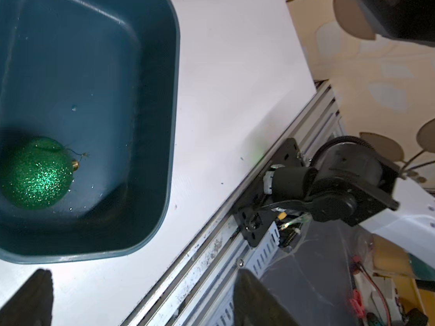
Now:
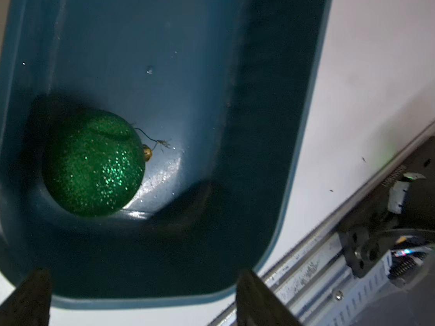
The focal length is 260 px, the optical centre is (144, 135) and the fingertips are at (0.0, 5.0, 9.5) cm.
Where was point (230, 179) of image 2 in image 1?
[139, 179]
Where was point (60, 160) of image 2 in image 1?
[11, 168]
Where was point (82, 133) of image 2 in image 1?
[26, 149]
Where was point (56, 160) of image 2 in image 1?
[9, 169]
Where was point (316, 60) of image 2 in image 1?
[175, 93]
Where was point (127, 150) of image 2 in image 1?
[57, 157]
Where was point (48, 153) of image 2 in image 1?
[2, 166]
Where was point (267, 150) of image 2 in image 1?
[156, 153]
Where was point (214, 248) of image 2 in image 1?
[130, 226]
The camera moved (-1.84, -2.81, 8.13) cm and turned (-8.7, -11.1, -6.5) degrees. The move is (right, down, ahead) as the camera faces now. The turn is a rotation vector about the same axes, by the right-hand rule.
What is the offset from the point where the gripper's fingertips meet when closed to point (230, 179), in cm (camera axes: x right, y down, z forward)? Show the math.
Match in image 1: (139, 179)
Lens distortion: small
With the camera's turn undone = (139, 179) rotated by (8.7, 11.1, 6.5) degrees = (187, 141)
Shift in x = 187 − 230 = -43 px
Pixels from centre = 187 − 144 = 43 px
Depth = (focal length × move right − pixels from centre × move ahead) / shift = (260 × (-1.84) − 43 × 8.13) / (-43) = (-478.4 − 349.59) / (-43) = -827.99 / (-43) = 19.3 cm
Right of the camera ≈ 6.4 cm
Down from the camera ≈ 3.1 cm
Offset = (right, down, depth) − fingertips = (6.4, 3.1, 19.3) − (0.0, 5.0, 9.5) = (6.4, -1.9, 9.8) cm
Between the fingers? no
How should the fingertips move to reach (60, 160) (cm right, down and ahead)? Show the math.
Match in image 1: (11, 168)
Lens distortion: small
With the camera's turn undone = (11, 168) rotated by (8.7, 11.1, 6.5) degrees = (69, 116)
Shift in y = 116 − 160 = -44 px
Pixels from centre = 116 − 135 = -19 px
Depth = (focal length × move down − pixels from centre × move ahead) / shift = (260 × (-2.81) − (-19) × 8.13) / (-44) = (-730.6 − (-154.47)) / (-44) = -576.13 / (-44) = 13.1 cm
Right of the camera = (x − centre x) × depth / focal length = (60 − 144) × 13.1 / 260 = -4.2 cm
Down from the camera = (y − centre y) × depth / focal length = (160 − 135) × 13.1 / 260 = 1.3 cm
Offset = (right, down, depth) − fingertips = (-4.2, 1.3, 13.1) − (0.0, 5.0, 9.5) = (-4.2, -3.7, 3.6) cm
Between the fingers? no
